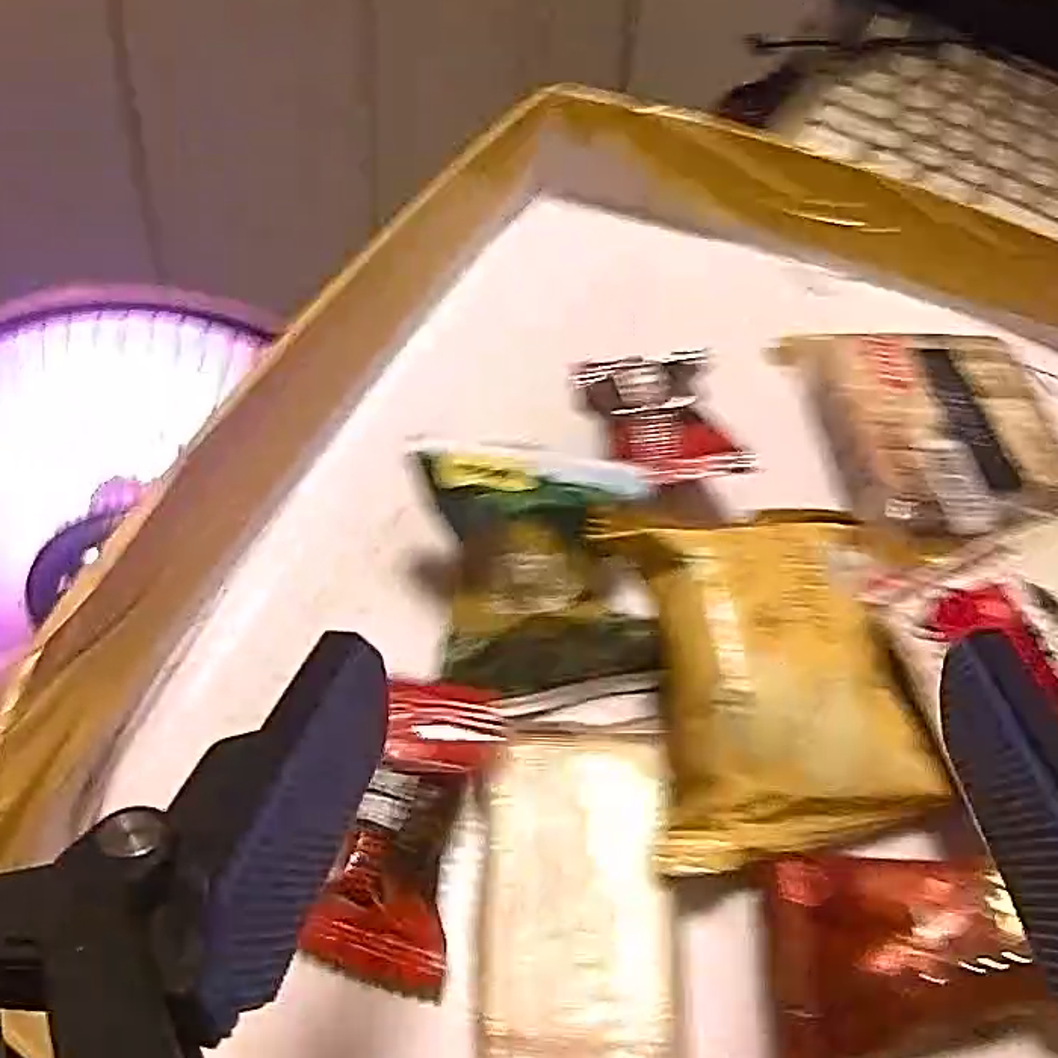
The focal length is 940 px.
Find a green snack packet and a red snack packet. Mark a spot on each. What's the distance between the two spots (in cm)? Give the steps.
Green snack packet: at (535, 621), depth ≈ 18.2 cm
Red snack packet: at (375, 928), depth ≈ 14.5 cm
Gap across the image ≈ 5.8 cm
Depth gap = 18.2 - 14.5 = 3.7 cm
Total distance = sqrt(gap across the image^2 + depth gap^2) = sqrt(5.8^2 + 3.7^2) = 6.9 cm
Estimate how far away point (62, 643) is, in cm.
14.0
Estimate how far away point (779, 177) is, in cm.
32.0
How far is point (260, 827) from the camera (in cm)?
7.5
